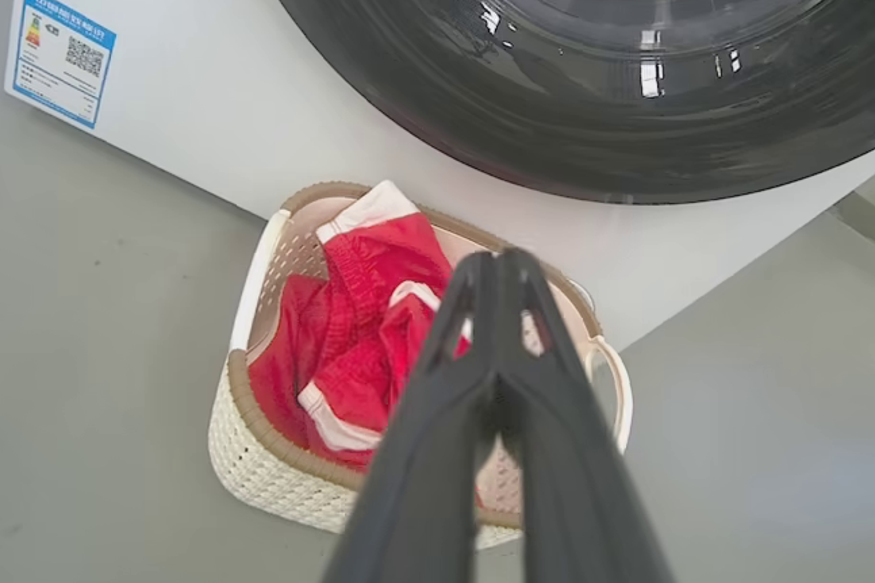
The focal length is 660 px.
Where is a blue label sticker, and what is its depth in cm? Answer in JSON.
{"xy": [66, 43], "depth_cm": 48.2}
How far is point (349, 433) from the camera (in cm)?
43.8
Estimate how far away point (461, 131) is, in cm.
46.9
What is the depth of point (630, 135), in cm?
45.6
